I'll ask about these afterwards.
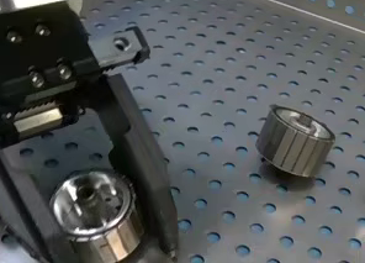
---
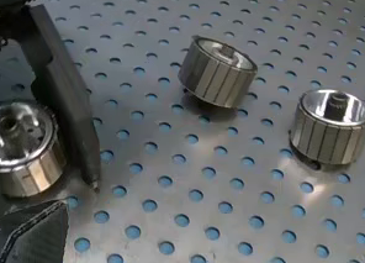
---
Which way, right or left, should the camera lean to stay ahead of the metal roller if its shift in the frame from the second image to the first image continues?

right

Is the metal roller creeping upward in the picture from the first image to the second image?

yes

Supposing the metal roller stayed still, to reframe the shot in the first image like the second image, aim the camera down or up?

down

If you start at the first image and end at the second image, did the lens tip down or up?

down

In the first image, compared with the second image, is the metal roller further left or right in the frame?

right

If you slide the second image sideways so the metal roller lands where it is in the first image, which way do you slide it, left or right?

right

